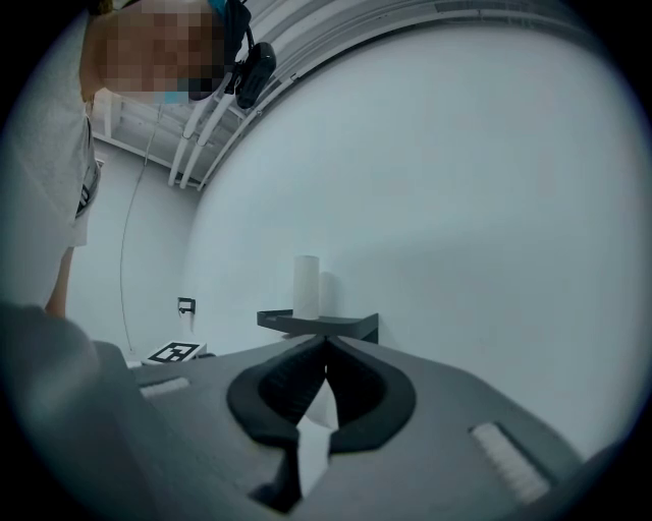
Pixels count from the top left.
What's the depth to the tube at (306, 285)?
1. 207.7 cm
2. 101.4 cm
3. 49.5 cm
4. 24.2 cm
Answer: 4. 24.2 cm
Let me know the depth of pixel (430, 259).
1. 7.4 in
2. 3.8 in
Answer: 1. 7.4 in
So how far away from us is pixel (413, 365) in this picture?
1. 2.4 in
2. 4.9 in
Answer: 1. 2.4 in
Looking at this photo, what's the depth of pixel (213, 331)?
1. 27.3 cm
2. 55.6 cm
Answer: 2. 55.6 cm
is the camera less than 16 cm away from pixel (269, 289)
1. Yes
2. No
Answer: 2. No
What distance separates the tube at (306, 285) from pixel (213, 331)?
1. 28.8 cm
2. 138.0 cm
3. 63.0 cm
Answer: 3. 63.0 cm
